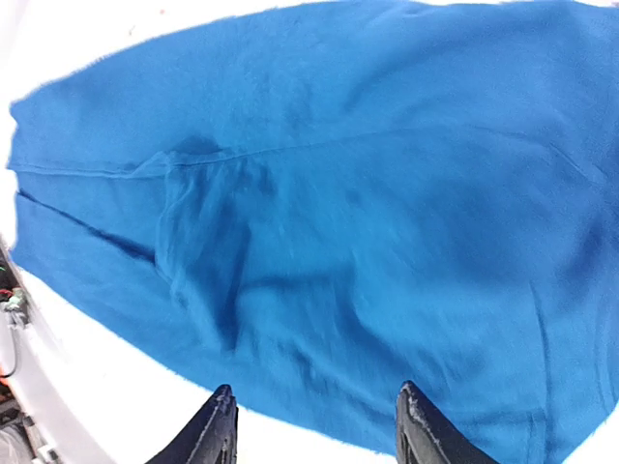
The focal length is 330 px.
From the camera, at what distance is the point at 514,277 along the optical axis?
13.6 cm

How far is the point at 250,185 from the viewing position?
0.184 metres

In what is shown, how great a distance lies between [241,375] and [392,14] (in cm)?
23.2

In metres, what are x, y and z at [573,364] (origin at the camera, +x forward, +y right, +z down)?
(0.127, 0.140, 0.072)

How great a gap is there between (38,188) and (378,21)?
0.416 meters

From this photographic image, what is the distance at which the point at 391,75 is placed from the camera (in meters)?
0.144

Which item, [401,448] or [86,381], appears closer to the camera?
[401,448]

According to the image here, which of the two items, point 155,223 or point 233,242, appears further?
point 155,223

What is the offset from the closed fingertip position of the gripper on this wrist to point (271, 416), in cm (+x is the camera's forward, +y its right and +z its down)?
(10.1, -2.8, 7.1)

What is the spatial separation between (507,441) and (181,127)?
0.280 meters

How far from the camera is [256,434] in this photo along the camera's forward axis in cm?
21.8

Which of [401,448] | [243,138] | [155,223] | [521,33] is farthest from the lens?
[155,223]

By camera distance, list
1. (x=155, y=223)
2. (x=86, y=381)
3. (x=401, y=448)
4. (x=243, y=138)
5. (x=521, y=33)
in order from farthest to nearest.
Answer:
(x=86, y=381) → (x=155, y=223) → (x=243, y=138) → (x=521, y=33) → (x=401, y=448)

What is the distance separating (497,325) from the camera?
0.141 metres

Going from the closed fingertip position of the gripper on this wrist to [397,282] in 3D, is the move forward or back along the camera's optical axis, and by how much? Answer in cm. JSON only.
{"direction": "forward", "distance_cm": 6.3}

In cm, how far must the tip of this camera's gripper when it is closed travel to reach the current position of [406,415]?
2.9

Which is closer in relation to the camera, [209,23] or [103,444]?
[209,23]

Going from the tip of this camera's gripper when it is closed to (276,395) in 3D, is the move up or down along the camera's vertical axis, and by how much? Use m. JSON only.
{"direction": "down", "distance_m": 0.052}

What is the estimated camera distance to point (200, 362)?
216mm

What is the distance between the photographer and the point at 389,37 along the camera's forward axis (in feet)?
0.455

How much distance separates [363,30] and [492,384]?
19.7cm

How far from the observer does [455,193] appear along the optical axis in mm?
144

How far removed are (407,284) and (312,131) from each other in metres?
0.091

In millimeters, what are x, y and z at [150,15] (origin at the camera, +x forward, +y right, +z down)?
(209, -132, -175)

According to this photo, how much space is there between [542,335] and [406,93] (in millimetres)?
139

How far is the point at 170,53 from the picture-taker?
0.203m

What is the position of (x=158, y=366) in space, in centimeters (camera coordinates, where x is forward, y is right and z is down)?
(25.1, -13.4, 11.9)
